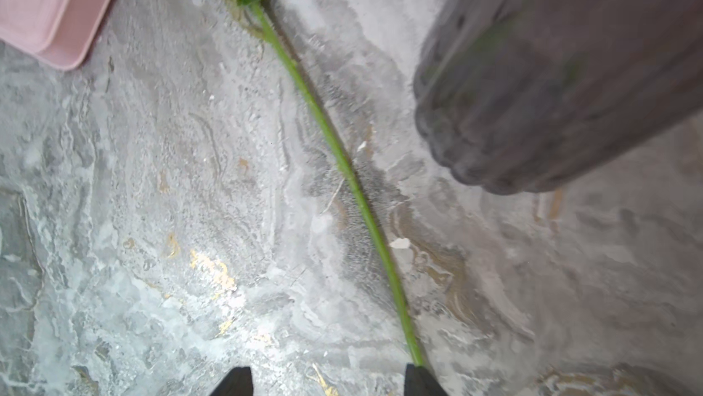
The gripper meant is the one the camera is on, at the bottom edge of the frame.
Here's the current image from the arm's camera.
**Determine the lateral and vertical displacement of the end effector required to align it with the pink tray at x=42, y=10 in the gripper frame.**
20.0 cm left, then 12.2 cm up

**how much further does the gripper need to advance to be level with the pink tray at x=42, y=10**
~16.9 cm

